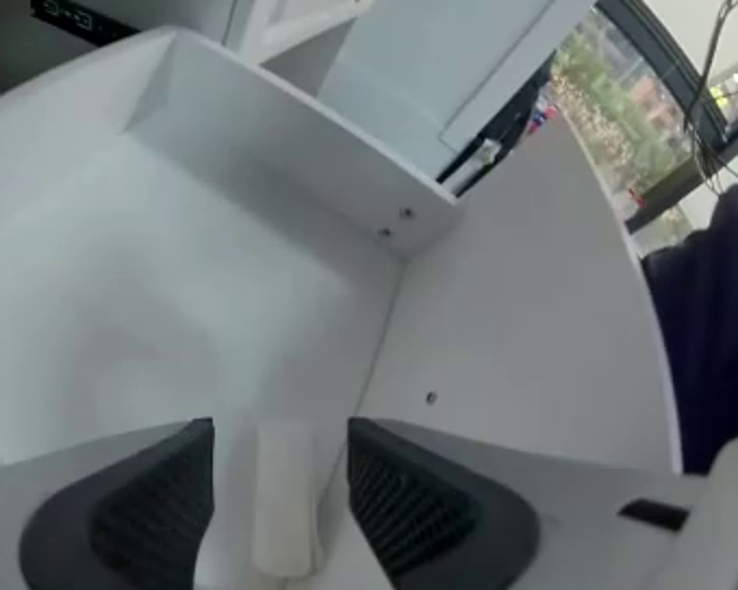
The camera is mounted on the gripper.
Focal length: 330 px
[request] Distance of the spot at 157,398 from the lens? A rough figure will do. Use a full sentence.
[reply] The spot at 157,398 is at a depth of 6 inches.
[request] Estimate the distance between the camera and the spot at 194,311. A rough figure will do. Use a full sentence.
[reply] The spot at 194,311 sits 8 inches from the camera.
[request] In this picture, how far from the camera is the open white desk drawer @ 57,289? A rough figure will do. Use a full sentence.
[reply] In camera coordinates, the open white desk drawer @ 57,289 has a depth of 6 inches.
